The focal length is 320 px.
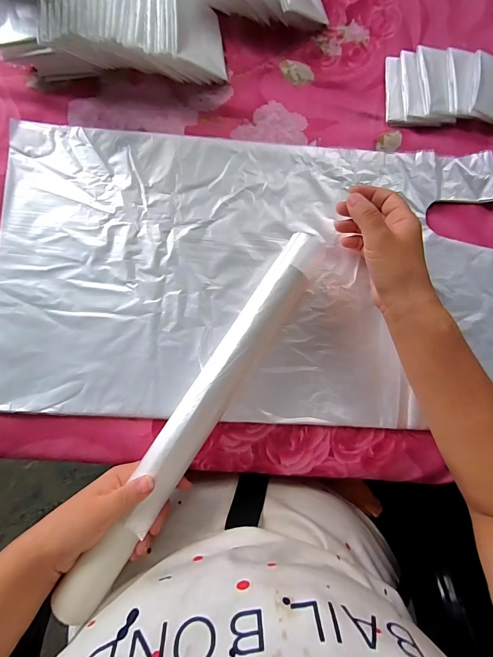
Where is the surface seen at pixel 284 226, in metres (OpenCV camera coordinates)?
(0.043, -0.112, 0.342)

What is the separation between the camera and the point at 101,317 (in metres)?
0.34

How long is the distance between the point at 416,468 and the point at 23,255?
469 mm

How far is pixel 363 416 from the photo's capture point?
330mm

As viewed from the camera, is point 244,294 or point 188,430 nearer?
point 188,430

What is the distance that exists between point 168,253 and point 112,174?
0.11 meters

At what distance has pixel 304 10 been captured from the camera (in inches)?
13.52

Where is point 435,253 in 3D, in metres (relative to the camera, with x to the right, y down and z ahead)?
(0.209, -0.084, 0.339)

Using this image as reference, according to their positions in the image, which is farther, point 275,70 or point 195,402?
point 275,70

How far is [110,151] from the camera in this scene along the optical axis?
1.138 feet

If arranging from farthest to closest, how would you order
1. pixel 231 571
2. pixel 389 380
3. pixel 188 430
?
pixel 389 380
pixel 188 430
pixel 231 571

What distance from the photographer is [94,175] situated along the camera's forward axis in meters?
0.35

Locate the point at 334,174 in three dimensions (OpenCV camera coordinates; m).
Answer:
(0.100, -0.174, 0.346)

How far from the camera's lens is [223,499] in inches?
13.31

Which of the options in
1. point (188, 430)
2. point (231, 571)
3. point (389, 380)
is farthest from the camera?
point (389, 380)

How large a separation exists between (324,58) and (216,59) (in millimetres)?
127

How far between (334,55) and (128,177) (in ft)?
0.92

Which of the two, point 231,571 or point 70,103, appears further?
point 70,103

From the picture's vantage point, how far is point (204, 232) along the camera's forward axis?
0.34 m

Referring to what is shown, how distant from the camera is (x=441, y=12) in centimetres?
36.0

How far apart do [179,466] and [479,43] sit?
581mm

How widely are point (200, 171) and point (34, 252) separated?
195 millimetres

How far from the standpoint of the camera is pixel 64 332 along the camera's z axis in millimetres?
337
